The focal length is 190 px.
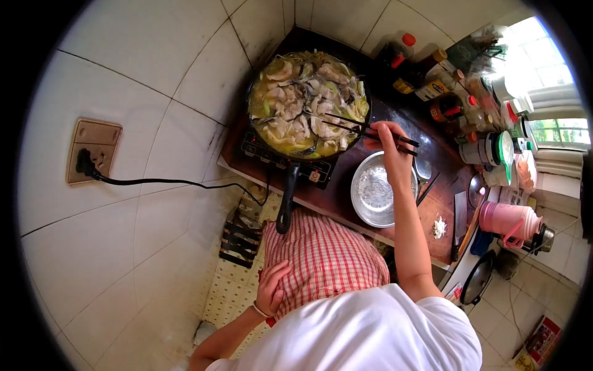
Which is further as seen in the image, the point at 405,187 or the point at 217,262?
the point at 217,262

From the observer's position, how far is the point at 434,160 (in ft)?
1.964

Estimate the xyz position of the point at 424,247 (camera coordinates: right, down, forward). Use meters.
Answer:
(0.237, 0.105, 0.322)

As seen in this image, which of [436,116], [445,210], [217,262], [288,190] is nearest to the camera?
[288,190]

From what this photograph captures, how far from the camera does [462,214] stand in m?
0.622

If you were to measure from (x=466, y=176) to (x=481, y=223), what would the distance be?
27.7 centimetres

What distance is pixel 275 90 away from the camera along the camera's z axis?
416mm

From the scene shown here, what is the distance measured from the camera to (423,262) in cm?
32.2

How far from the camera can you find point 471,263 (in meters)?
0.688

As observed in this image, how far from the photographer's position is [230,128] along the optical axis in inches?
21.97

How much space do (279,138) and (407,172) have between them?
0.293 metres

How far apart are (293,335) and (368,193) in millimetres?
500

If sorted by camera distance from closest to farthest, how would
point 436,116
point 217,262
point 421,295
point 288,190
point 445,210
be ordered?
point 421,295 → point 288,190 → point 436,116 → point 445,210 → point 217,262

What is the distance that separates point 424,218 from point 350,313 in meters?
0.583

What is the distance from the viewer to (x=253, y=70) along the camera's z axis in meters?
0.481

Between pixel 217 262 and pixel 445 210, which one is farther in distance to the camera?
pixel 217 262

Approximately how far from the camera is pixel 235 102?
50.7 centimetres

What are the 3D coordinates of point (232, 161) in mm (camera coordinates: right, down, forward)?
(-242, -110, 579)

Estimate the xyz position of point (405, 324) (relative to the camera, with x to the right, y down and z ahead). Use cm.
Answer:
(13.0, 16.9, 18.1)

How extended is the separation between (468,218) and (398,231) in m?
0.658

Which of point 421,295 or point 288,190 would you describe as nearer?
point 421,295

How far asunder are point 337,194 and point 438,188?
419 mm

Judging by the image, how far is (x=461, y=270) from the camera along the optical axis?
69.3cm
